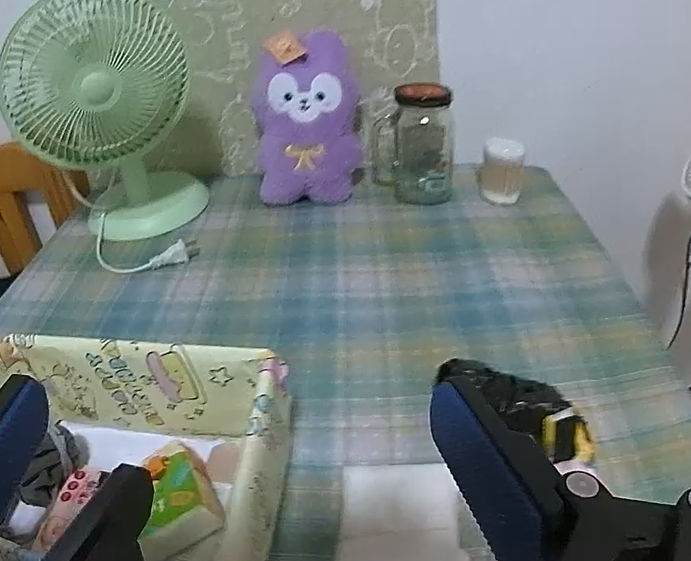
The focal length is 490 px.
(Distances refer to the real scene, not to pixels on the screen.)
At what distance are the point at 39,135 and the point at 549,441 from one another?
54.6cm

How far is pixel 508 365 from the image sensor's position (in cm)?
39.3

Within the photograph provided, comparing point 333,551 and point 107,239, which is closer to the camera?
point 333,551

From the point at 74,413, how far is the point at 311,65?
0.482 meters

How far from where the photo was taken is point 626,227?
778 mm

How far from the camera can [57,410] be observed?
1.043ft

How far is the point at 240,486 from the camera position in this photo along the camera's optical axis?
20.8 centimetres

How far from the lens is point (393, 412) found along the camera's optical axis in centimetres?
36.2

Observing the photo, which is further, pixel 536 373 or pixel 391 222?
pixel 391 222

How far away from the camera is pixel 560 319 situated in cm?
43.4

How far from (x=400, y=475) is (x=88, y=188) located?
0.669 metres

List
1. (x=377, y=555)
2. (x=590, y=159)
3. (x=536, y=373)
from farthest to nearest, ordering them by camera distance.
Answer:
1. (x=590, y=159)
2. (x=536, y=373)
3. (x=377, y=555)

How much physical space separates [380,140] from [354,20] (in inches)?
6.88

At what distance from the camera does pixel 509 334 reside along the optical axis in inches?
16.59

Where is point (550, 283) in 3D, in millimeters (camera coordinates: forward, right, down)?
(477, 215, 6)

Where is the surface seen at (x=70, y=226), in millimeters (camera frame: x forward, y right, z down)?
(605, -384, -74)

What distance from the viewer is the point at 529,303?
0.454 m

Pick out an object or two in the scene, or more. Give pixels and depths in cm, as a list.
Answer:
- plaid table [400,269]: 50.5 cm
